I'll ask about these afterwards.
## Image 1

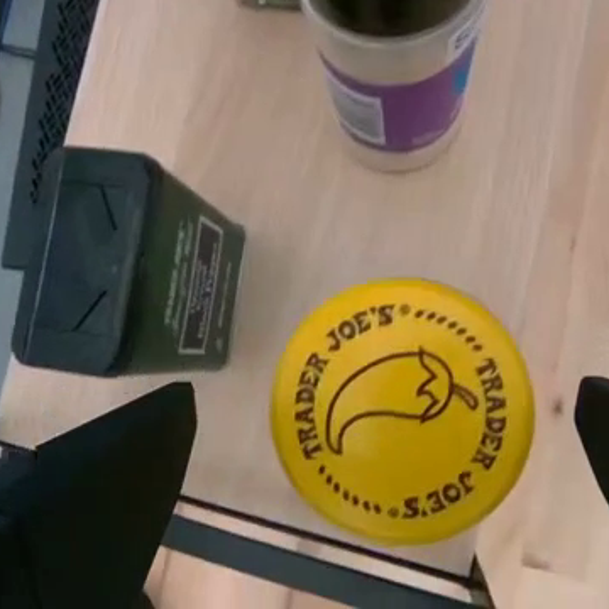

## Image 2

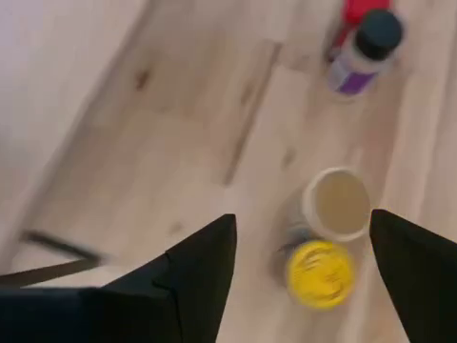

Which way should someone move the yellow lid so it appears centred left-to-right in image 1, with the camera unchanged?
Left
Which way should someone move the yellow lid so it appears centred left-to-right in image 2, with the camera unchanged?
Left
